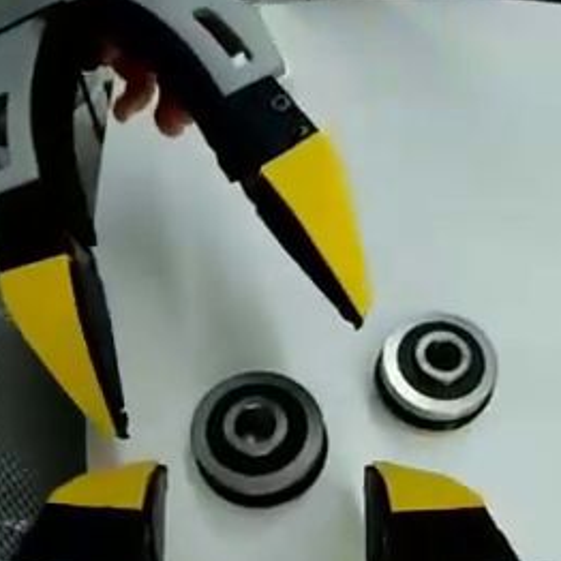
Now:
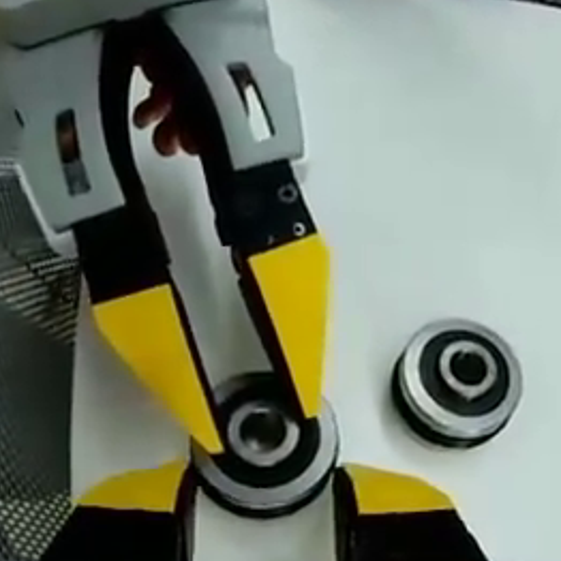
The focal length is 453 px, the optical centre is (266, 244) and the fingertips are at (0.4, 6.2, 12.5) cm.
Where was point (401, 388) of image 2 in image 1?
[382, 378]
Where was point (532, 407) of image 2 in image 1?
[512, 390]
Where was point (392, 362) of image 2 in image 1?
[374, 355]
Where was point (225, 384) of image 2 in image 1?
[223, 384]
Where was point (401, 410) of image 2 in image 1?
[384, 398]
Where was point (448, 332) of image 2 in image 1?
[424, 324]
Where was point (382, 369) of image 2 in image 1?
[363, 361]
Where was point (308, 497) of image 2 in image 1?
[302, 483]
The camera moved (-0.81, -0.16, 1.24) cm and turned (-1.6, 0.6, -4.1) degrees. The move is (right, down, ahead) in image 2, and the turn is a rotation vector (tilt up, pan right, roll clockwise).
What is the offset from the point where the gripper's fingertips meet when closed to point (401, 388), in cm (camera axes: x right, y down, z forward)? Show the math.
Same point in image 1: (382, 378)
Lens distortion: too large to triangulate
Estimated depth: about 13.1 cm
Right of the camera: about 4.2 cm
Down from the camera: about 4.5 cm
From the fingertips = (right, down, depth) - fingertips = (4.2, 4.5, 13.1) - (0.4, 6.2, 12.5) = (3.8, -1.7, 0.6) cm
Between the fingers? maybe
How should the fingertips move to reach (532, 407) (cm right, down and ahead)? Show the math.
Same point in image 1: (512, 390)
Lens distortion: too large to triangulate
Estimated depth: about 13.3 cm
Right of the camera: about 9.4 cm
Down from the camera: about 5.8 cm
From the fingertips = (right, down, depth) - fingertips = (9.4, 5.8, 13.3) - (0.4, 6.2, 12.5) = (9.0, -0.4, 0.8) cm
Between the fingers? no
